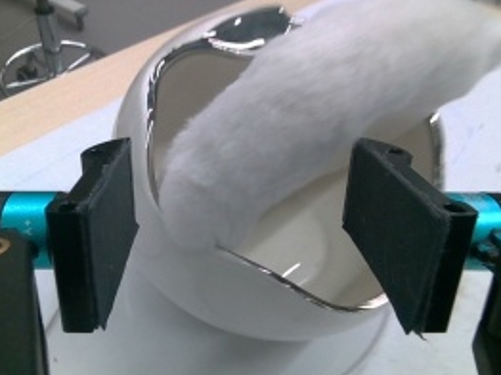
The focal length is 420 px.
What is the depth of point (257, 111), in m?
0.09
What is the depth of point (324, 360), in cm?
17.7
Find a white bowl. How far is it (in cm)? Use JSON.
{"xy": [289, 287], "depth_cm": 11.8}
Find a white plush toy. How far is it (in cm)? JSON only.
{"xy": [391, 54], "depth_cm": 8.7}
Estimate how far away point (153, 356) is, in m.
0.17
